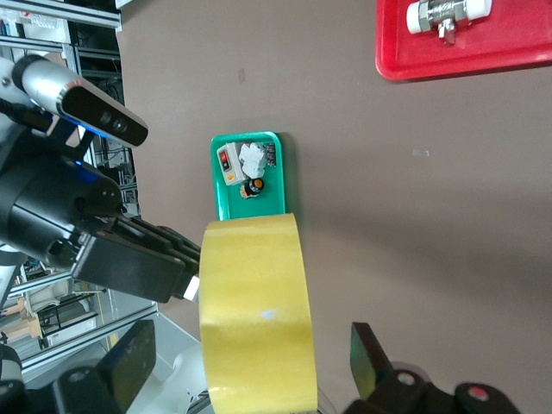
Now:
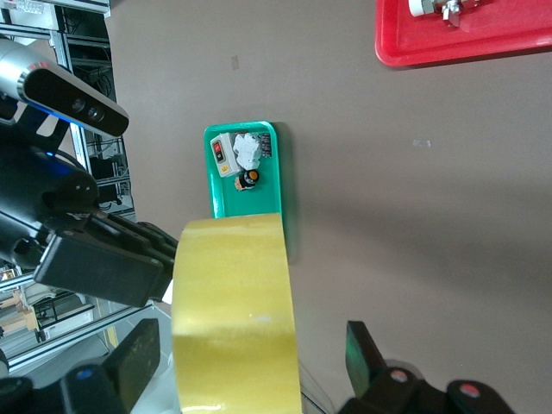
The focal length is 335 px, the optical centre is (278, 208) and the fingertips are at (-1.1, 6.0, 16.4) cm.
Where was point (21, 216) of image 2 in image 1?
[56, 220]
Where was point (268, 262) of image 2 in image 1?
[285, 256]
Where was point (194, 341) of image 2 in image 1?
[220, 327]
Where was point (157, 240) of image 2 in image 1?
[176, 241]
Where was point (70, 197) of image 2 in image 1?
[97, 202]
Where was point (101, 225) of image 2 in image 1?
[126, 228]
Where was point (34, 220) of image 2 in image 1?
[67, 223]
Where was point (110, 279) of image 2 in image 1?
[138, 276]
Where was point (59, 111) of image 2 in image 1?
[89, 124]
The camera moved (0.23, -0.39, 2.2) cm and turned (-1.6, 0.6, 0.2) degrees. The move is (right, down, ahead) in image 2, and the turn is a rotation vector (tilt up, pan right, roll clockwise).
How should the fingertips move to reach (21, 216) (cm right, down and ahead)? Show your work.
In image 1: (56, 220)
Lens distortion: small
Corrected for the turn = (56, 220) rotated by (1.6, -0.6, -0.2) degrees = (51, 211)
Disparity in x = 51 - 21 = 30 px
Pixels from centre = 51 - 278 = -227 px
Depth = (focal length · move right - pixels from centre · move ahead) / disparity = (335 · 0.23 - (-227) · 2.2) / 30 = (77.05 - (-499.4)) / 30 = 576.45 / 30 = 19.2 cm
Right of the camera ≈ -14.9 cm
Down from the camera ≈ 0.5 cm
From the fingertips = (right, down, depth) - fingertips = (-14.9, 0.5, 19.2) - (-1.1, 6.0, 16.4) = (-13.8, -5.5, 2.8) cm
If I closed now, would that point be between the fingertips? no
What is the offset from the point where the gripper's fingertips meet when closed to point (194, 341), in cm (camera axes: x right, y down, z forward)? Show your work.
In image 1: (220, 327)
Lens distortion: small
Corrected for the turn = (220, 327) rotated by (1.6, -0.6, -0.2) degrees = (217, 317)
Disparity in y = 317 - 341 = -24 px
Pixels from centre = 317 - 208 = 109 px
Depth = (focal length · move down - pixels from centre · move ahead) / disparity = (335 · (-0.39) - 109 · 2.2) / (-24) = (-130.65 - 239.8) / (-24) = -370.45 / (-24) = 15.4 cm
Right of the camera = (x - centre x) · depth / focal length = (194 - 278) · 15.4 / 335 = -3.9 cm
Down from the camera = (y - centre y) · depth / focal length = (341 - 208) · 15.4 / 335 = 6.1 cm
From the fingertips = (right, down, depth) - fingertips = (-3.9, 6.1, 15.4) - (-1.1, 6.0, 16.4) = (-2.8, 0.1, -1.0) cm
If I closed now, would that point be between the fingertips? maybe
